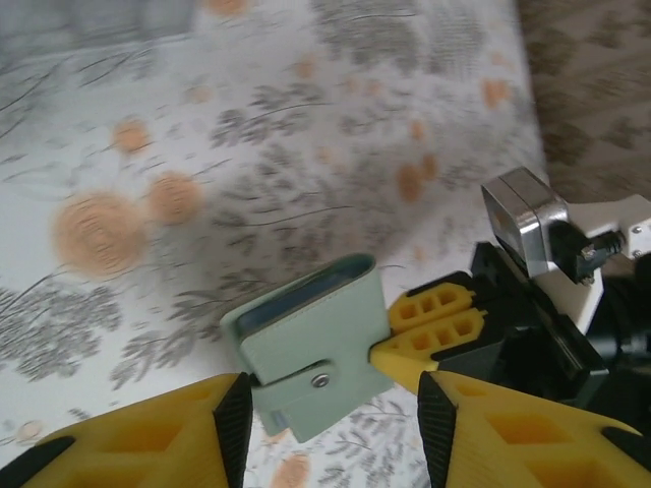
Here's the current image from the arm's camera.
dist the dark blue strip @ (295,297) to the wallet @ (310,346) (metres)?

approximately 0.028 metres

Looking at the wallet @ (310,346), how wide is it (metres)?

approximately 0.074 metres

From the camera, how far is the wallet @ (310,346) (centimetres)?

approximately 19.2 centimetres

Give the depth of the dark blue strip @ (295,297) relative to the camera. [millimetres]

approximately 183 millimetres

